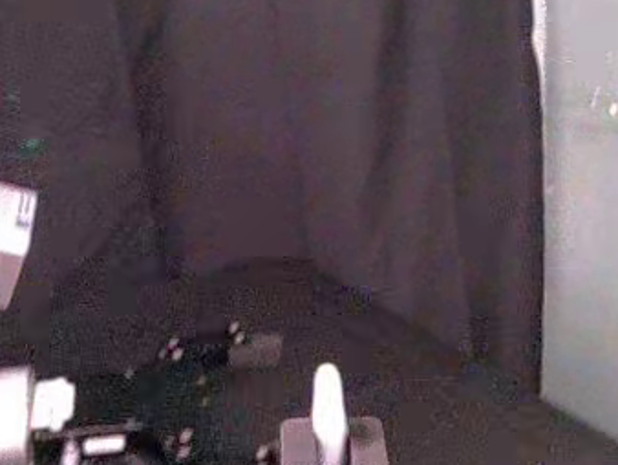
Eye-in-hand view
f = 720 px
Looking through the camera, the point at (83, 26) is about 29.5 inches away.
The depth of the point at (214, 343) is 18.4 inches.
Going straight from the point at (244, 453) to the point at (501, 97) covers 24.5 inches.
